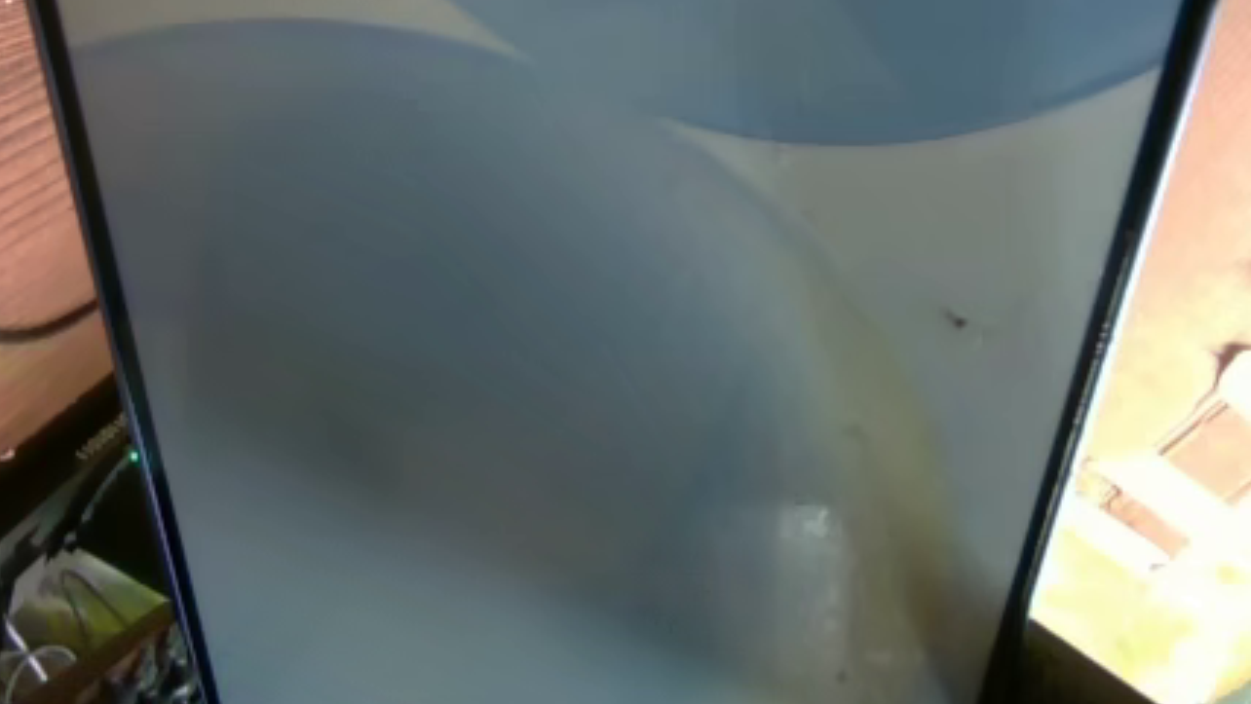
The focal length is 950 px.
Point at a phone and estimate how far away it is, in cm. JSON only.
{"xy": [618, 106], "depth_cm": 6.4}
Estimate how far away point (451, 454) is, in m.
0.08
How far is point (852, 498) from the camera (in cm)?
7.6
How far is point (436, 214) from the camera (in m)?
0.07
